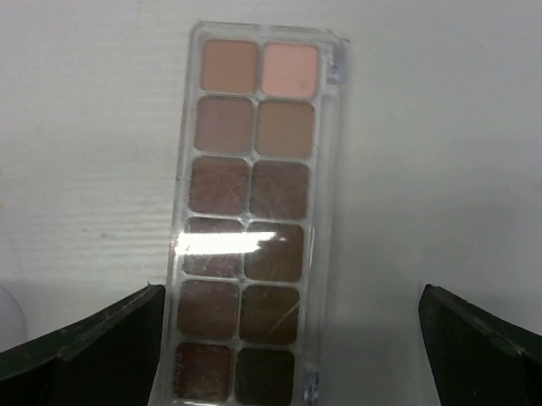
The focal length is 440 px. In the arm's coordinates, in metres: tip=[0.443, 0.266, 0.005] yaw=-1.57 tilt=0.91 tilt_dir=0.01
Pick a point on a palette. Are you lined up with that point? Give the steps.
Palette: at (244, 317)
Where the gripper would land, going straight down: (291, 296)
Offset right in the image ≈ -0.015 m
Offset up in the image ≈ -0.007 m
Image right, in the arm's axes = (cos(yaw), sin(yaw)) = (cos(-1.57), sin(-1.57)) = (0.001, -1.000)
Image up, in the arm's axes = (-sin(yaw), cos(yaw)) = (1.000, 0.001)
Move = offset right × image right + offset up × image up = -0.015 × (0.001, -1.000) + (-0.007) × (1.000, 0.001) = (-0.007, 0.015) m
New position = tip + move = (0.443, 0.266) + (-0.007, 0.015) = (0.436, 0.281) m
Distance to move = √((-0.007)² + 0.015²) = 0.017 m
Lined up (within 0.02 m)? 0.017 < 0.02, so yes
